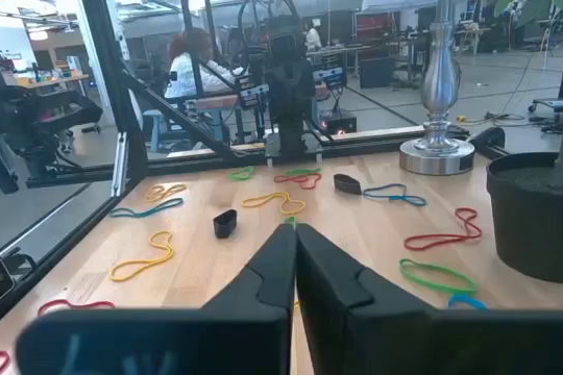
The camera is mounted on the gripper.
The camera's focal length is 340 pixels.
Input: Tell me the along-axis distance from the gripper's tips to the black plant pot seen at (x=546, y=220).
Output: About 7 in, forward only.
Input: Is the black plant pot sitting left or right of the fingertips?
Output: Easy: right.
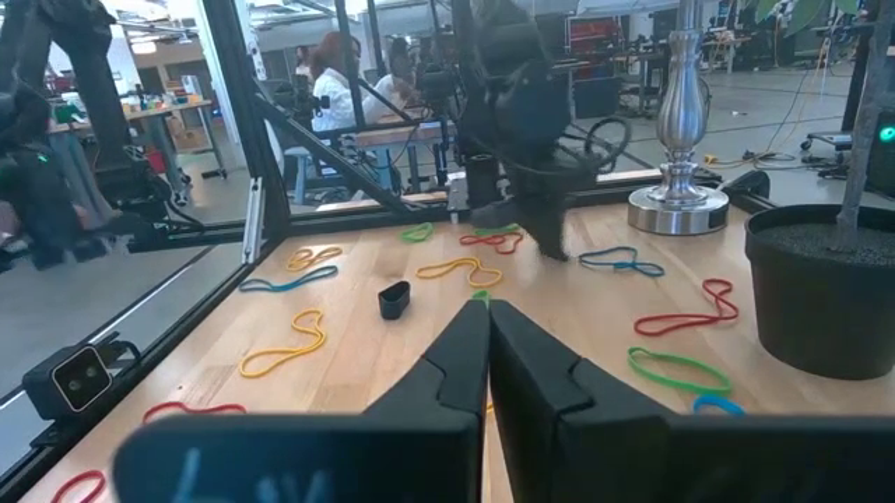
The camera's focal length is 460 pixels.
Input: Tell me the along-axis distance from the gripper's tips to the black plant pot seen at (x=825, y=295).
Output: About 7 in, forward only.
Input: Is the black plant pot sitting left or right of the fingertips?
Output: Easy: right.
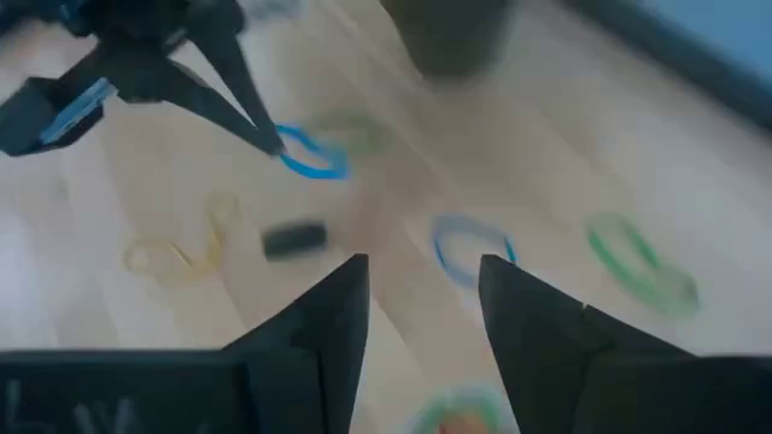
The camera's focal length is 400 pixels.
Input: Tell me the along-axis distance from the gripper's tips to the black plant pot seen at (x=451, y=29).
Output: About 8 in, forward only.
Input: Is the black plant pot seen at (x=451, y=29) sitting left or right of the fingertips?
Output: Easy: right.
